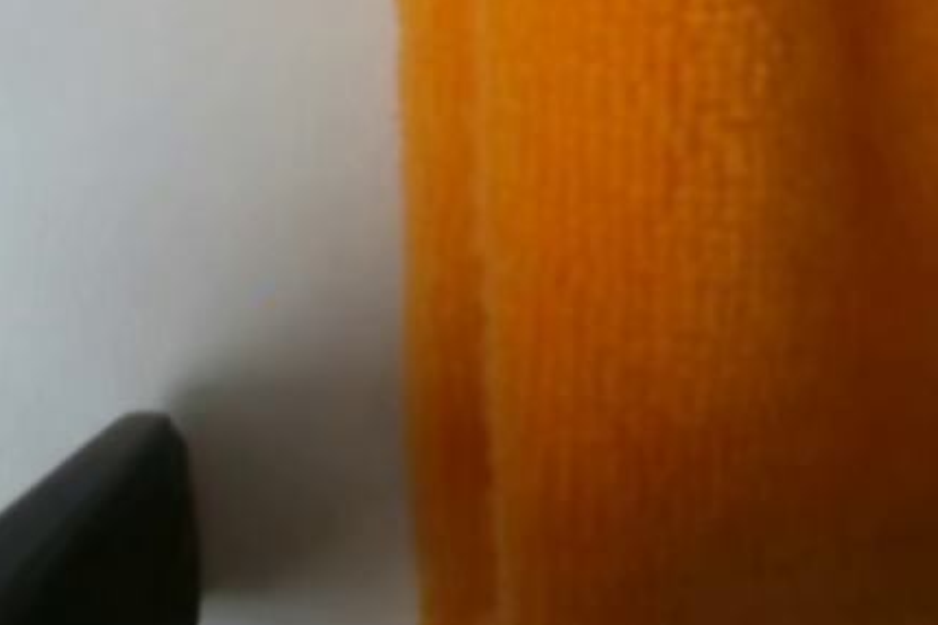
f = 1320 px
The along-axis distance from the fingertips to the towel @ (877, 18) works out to 0.6 centimetres.
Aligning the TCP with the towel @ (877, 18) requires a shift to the right.
